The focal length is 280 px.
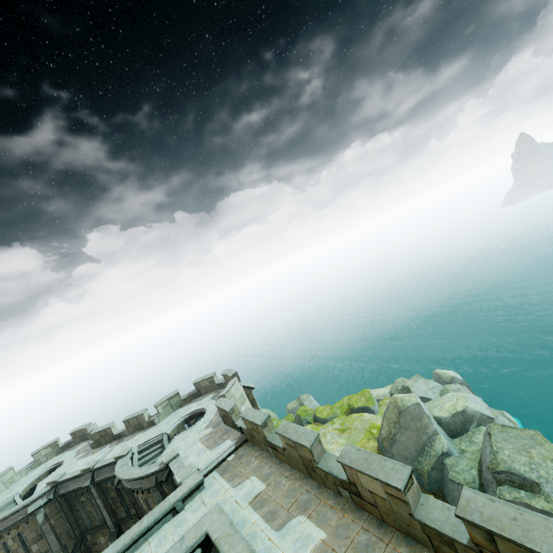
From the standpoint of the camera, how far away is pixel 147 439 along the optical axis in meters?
21.8

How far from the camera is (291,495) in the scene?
10625 mm

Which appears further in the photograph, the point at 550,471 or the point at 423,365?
the point at 423,365

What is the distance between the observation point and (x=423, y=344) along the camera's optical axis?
2547 inches

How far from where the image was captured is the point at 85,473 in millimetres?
20812

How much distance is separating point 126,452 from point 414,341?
222 ft

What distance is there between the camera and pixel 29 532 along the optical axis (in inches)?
797

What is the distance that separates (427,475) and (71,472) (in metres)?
27.1

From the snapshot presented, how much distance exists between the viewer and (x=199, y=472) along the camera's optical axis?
546 inches

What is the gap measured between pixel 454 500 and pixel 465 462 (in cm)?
246

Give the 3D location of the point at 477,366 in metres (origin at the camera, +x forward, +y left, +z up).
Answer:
(45.94, -33.38, -15.00)

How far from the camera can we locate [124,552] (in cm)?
1128

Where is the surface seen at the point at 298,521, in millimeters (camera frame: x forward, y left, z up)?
(9461, -754, -8382)

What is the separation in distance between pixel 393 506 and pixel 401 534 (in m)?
0.95

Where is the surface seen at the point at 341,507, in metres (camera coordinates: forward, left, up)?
(9.22, -2.18, -7.71)

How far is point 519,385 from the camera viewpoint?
39.6 meters

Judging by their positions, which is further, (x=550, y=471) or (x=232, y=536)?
(x=550, y=471)

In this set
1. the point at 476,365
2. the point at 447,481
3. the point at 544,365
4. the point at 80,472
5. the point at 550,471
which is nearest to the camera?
the point at 550,471

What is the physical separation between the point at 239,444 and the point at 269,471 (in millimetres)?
3412

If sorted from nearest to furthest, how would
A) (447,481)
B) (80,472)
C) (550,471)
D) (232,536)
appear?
(232,536), (550,471), (447,481), (80,472)

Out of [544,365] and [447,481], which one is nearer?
[447,481]

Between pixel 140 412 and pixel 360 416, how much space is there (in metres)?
21.1

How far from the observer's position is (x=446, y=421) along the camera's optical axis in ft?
72.1
